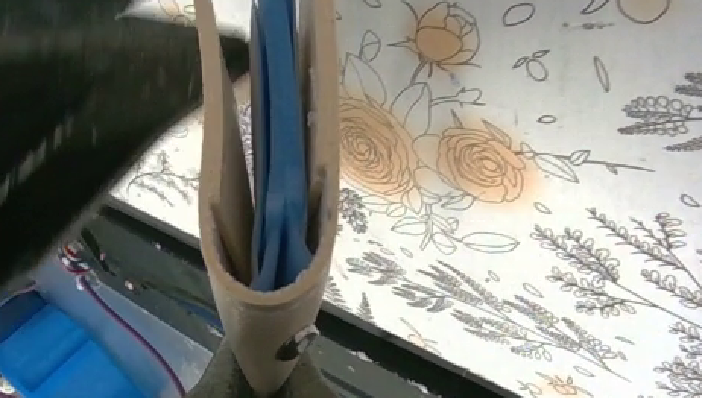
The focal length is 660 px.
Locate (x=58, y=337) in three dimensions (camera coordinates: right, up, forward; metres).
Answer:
(-0.387, -0.183, 0.818)

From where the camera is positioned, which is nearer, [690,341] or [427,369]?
[690,341]

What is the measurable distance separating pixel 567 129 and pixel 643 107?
0.02m

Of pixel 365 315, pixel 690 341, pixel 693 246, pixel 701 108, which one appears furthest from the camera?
pixel 365 315

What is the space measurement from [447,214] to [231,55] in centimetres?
9.5

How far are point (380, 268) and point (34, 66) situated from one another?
0.552 ft

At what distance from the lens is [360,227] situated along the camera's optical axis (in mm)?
249

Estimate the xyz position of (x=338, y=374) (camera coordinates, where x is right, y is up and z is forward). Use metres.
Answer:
(-0.008, -0.099, 0.366)

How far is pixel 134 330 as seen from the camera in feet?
1.99

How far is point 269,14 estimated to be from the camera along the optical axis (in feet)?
0.36

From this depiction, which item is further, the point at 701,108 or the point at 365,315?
the point at 365,315

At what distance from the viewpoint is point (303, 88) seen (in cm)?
10.4

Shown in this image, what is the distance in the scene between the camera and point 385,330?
0.29 meters

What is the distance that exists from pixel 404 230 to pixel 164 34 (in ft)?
0.40

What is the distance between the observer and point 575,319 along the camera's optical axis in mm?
209

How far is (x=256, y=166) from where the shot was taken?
0.10m

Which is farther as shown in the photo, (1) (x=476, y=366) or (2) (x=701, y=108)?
(1) (x=476, y=366)

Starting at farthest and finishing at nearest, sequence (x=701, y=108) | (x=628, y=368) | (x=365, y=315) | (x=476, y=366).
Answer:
(x=365, y=315)
(x=476, y=366)
(x=628, y=368)
(x=701, y=108)

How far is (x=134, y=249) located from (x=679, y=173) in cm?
37.2

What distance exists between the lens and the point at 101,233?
0.48 meters

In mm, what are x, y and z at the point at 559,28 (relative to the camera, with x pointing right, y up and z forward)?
(44, 36, 149)

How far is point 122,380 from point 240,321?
0.86m

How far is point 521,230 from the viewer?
197mm
